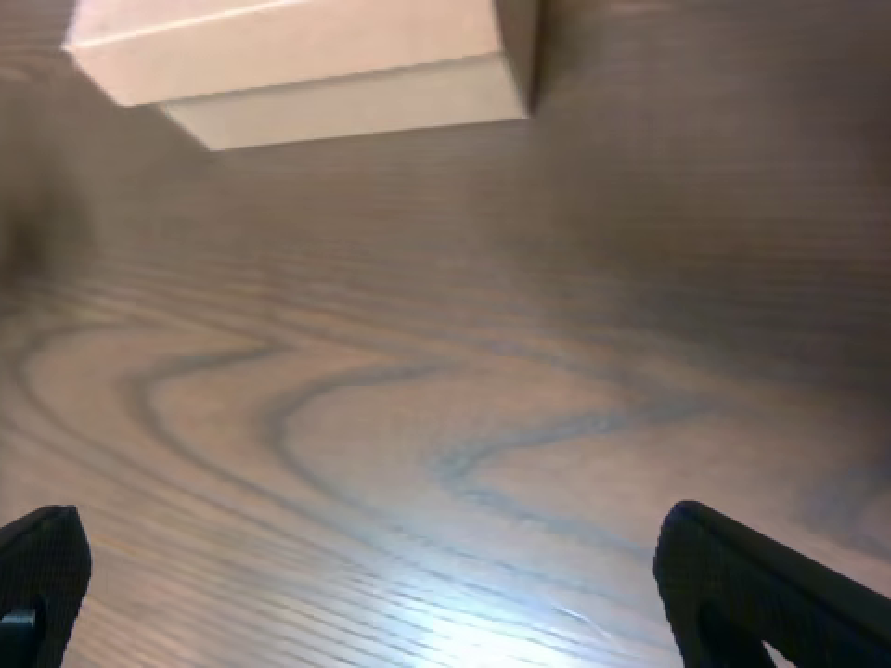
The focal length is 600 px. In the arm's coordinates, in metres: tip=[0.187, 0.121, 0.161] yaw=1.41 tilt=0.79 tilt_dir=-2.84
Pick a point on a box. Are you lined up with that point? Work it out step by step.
Box: pixel (264, 71)
Spot straight below the gripper: (540, 517)
Error right in the image ~ -0.094 m
Error up in the image ~ 0.187 m
Image right, in the arm's axes = (cos(yaw), sin(yaw)) = (cos(1.41), sin(1.41)) = (0.160, 0.987)
Image up, in the arm's axes = (-sin(yaw), cos(yaw)) = (-0.987, 0.160)
Move = error right * image right + error up * image up = -0.094 * (0.160, 0.987) + 0.187 * (-0.987, 0.160) = (-0.200, -0.063) m
New position = tip + move = (0.187, 0.121) + (-0.200, -0.063) = (-0.013, 0.058) m
Length of the move = sqrt((-0.200)**2 + (-0.063)**2) = 0.210 m
Lined up (within 0.02 m)? 0.210 >= 0.02, so no
